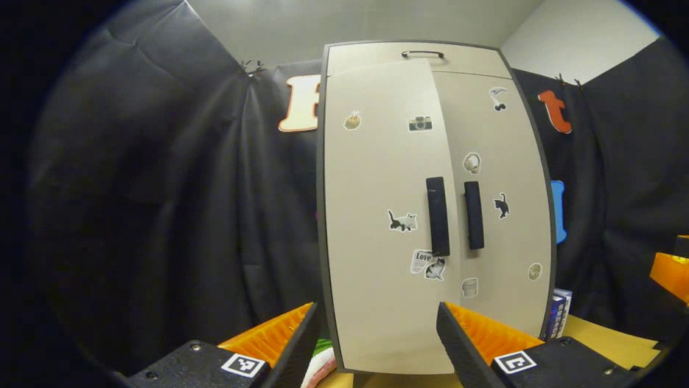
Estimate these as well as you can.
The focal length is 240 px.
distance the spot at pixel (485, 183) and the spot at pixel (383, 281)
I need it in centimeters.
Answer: 30.0
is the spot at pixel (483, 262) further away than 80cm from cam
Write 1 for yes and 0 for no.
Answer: 0
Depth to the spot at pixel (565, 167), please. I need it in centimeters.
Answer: 71.2
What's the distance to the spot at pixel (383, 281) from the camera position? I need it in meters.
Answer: 0.378
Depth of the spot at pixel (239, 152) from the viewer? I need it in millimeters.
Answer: 849
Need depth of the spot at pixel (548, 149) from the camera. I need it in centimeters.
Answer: 73.8
